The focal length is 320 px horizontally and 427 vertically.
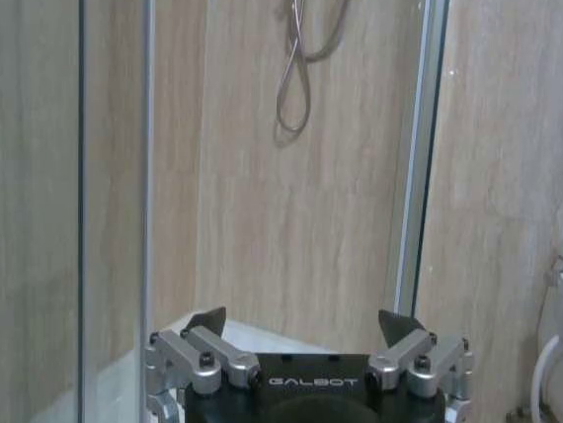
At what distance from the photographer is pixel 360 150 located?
1094 millimetres

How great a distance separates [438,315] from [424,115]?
595 mm

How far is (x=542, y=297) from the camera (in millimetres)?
946

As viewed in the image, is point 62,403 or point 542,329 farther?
point 542,329

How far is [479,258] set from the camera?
3.274ft

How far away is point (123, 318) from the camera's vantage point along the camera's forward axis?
3.267 feet

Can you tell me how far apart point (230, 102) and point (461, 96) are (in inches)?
31.32

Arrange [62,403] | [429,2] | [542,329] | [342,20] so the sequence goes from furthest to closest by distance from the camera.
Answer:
1. [342,20]
2. [542,329]
3. [62,403]
4. [429,2]

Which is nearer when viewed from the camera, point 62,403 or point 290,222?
point 62,403

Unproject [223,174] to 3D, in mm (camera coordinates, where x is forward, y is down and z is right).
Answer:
(1253, -108, -224)

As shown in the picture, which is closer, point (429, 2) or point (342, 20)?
point (429, 2)

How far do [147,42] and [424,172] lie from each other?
566 millimetres

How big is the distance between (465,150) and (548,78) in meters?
0.262

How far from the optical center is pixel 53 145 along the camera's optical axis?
75.3cm

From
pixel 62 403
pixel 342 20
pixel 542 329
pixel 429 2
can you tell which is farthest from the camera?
pixel 342 20

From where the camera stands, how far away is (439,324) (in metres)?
1.048

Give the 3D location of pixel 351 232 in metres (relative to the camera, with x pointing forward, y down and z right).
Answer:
(1.113, 0.055, 0.241)

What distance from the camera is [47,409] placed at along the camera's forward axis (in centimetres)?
78.2

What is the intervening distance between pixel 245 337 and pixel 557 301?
96.3cm

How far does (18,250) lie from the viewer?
2.299 ft

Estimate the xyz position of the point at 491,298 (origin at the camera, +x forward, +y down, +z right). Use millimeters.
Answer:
(993, 205, 657)

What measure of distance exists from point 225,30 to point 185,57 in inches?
7.27

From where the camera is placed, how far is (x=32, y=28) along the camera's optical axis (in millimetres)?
692
